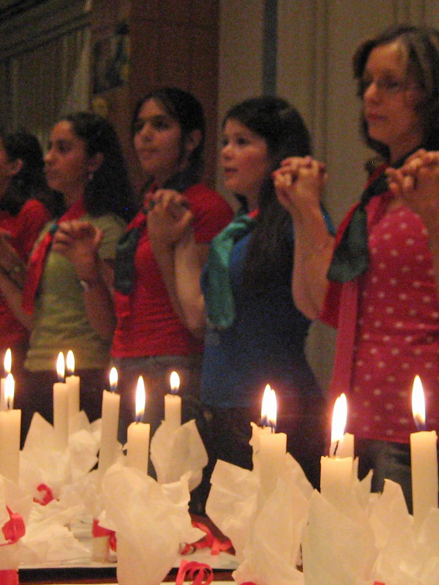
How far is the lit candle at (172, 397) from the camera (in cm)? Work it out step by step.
Opposite edges: (173, 371), (173, 425)
Real size ≈ 6.8 cm
Size in pixels = 425 - 371 = 54 px
Focal length ≈ 1150 px
Distance from the camera = focal length · real size / size in pixels = 1150 · 6.8 / 54 = 144.8 cm
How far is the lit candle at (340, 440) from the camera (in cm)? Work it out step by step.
Opposite edges: (338, 395), (337, 499)
Real size ≈ 8.2 cm
Size in pixels = √((338 - 337)² + (499 - 395)²) = 104 px
Distance from the camera = focal length · real size / size in pixels = 1150 · 8.2 / 104 = 90.7 cm
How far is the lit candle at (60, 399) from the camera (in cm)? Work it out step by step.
Opposite edges: (61, 352), (60, 446)
Real size ≈ 13.9 cm
Size in pixels = √((61 - 60)² + (446 - 352)²) = 94 px
Distance from the camera = focal length · real size / size in pixels = 1150 · 13.9 / 94 = 170.1 cm
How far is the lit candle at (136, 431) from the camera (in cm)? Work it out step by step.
Opposite edges: (142, 378), (136, 469)
Real size ≈ 10.0 cm
Size in pixels = √((142 - 136)² + (469 - 378)²) = 91 px
Distance from the camera = focal length · real size / size in pixels = 1150 · 10.0 / 91 = 126.4 cm
